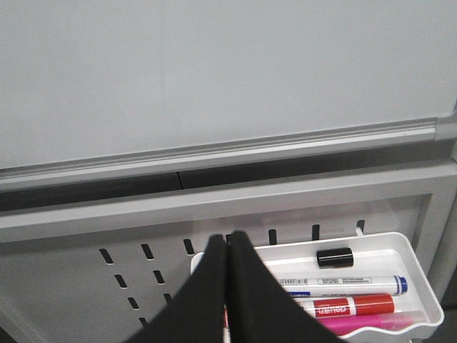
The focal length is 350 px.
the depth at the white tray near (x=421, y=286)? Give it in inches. 11.2 in
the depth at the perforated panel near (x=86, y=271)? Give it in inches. 13.9 in
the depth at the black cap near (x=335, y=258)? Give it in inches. 12.6 in
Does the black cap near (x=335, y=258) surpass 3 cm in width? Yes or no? no
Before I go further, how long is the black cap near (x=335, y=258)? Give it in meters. 0.032 m
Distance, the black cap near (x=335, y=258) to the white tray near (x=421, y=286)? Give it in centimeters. 7.0 cm
